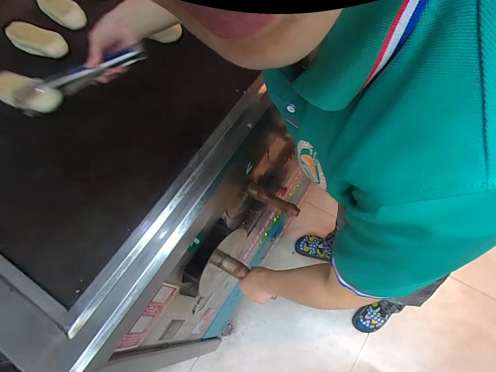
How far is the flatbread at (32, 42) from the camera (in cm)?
59.4
